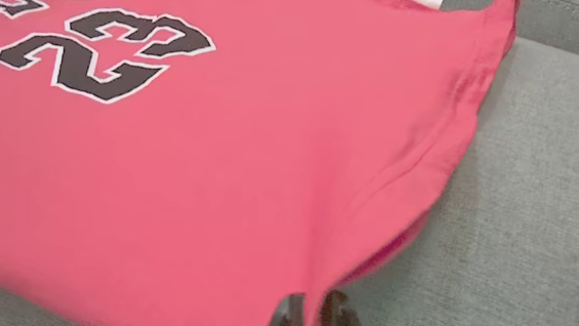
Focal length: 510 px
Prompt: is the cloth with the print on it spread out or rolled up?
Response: mostly spread out

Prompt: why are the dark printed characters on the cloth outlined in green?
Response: they aren't outlined in green, the outline is white.

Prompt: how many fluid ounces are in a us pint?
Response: there are 16 us fluid ounces in a us pint.

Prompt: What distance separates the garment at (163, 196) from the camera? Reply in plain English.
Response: The distance from the camera to the garment at (163, 196) is 199 mm.

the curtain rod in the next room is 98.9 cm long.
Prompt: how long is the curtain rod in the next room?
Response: the curtain rod is 98.9 cm long.

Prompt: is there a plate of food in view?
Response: no, there's no plate of food in view.

